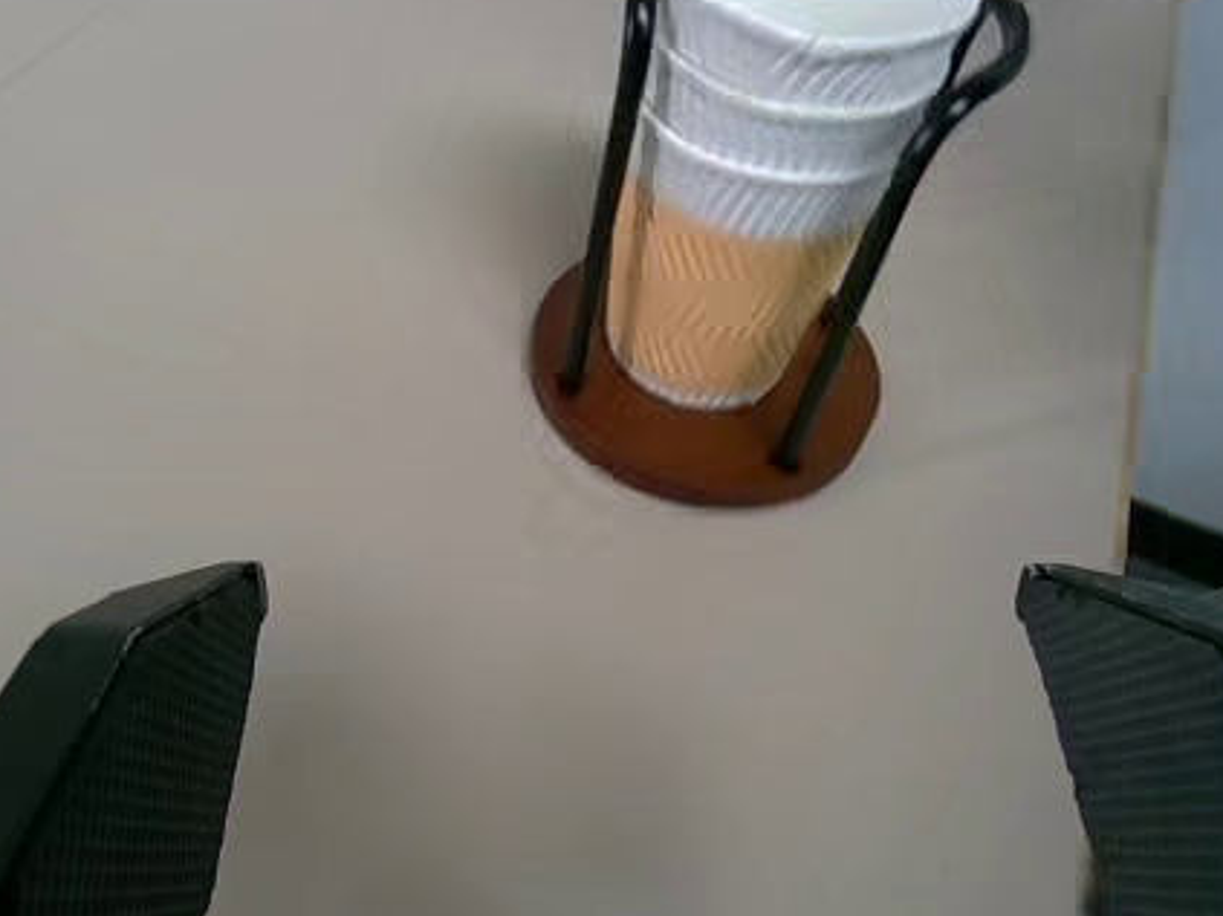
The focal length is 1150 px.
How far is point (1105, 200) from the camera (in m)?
0.401
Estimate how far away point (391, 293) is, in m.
0.344
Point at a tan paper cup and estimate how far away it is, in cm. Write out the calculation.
Location: (730, 252)
Edges: (614, 247), (828, 295)
Size in the image = √((828 − 614)² + (295 − 247)²) = 219 px
Real size ≈ 5.6 cm
Distance = focal length × real size ÷ size in the image = 1150 × 5.6 ÷ 219 = 29.4 cm
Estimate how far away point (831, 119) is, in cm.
23.8
